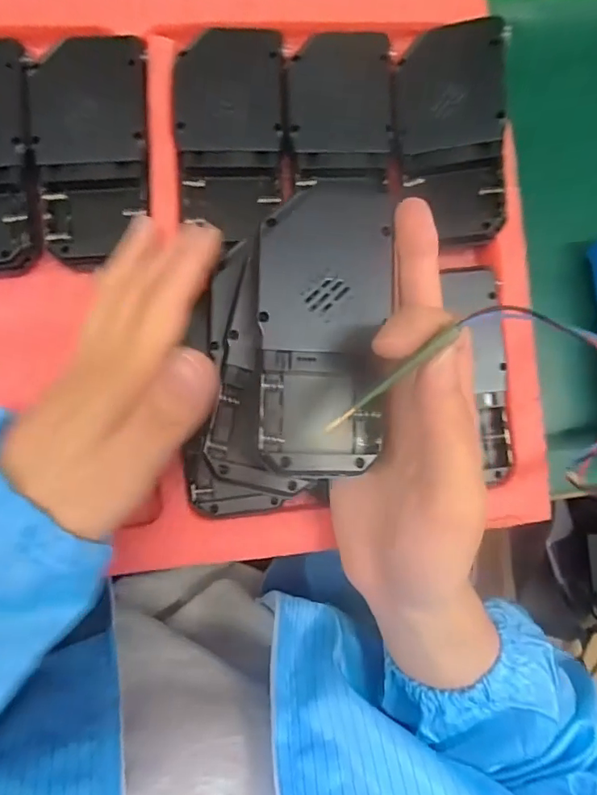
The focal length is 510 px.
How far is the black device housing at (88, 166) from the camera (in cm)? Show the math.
Edges: (87, 37), (90, 269)
Real span ≈ 12.0 cm
Span in pixels = √((90 − 87)² + (269 − 37)²) = 232 px
Depth = focal length × real span ÷ span in pixels = 510 × 12.0 ÷ 232 = 26.4 cm
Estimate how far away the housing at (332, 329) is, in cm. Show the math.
Edges: (322, 182), (322, 478)
Real span ≈ 12.2 cm
Span in pixels = 478 − 182 = 296 px
Depth = focal length × real span ÷ span in pixels = 510 × 12.2 ÷ 296 = 21.0 cm
